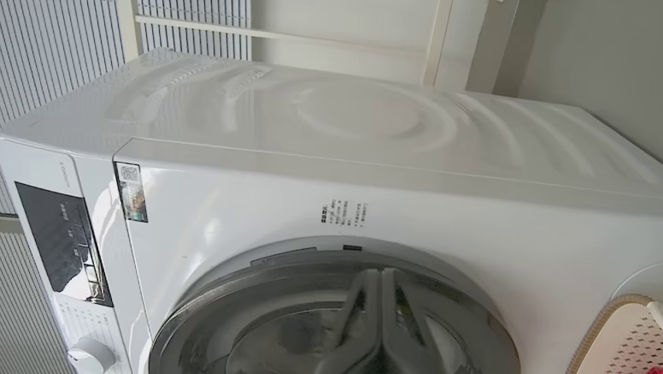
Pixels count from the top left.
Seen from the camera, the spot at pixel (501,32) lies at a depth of 43in.
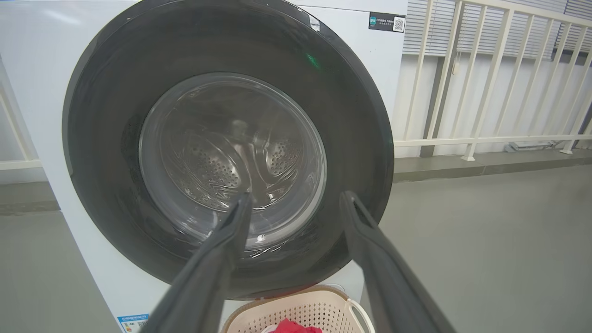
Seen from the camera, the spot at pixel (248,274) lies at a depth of 17in.
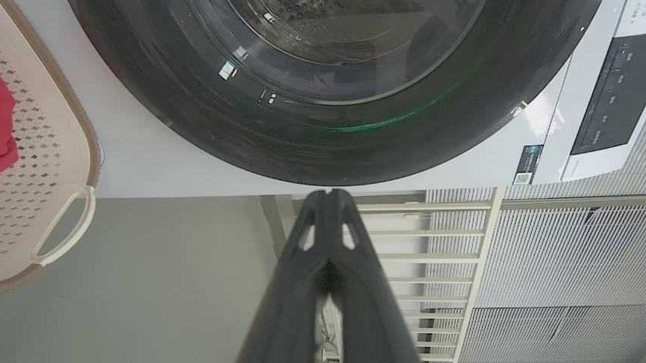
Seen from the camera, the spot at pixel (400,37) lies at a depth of 16in.
